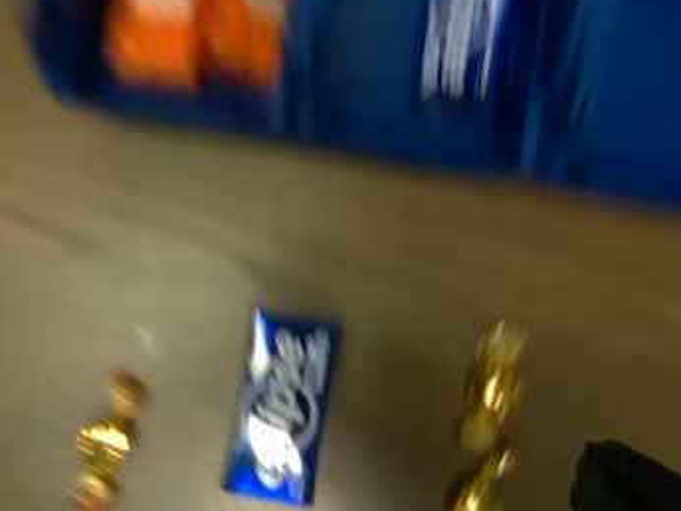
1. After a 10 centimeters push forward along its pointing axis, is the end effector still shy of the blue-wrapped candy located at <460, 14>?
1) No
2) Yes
2
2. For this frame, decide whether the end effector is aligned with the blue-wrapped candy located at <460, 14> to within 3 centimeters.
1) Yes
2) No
2
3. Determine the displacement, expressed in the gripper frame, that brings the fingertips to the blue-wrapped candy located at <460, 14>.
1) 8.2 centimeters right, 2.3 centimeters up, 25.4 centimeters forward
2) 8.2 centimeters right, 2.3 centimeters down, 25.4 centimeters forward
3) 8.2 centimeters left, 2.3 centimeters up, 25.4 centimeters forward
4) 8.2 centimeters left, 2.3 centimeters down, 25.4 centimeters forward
1
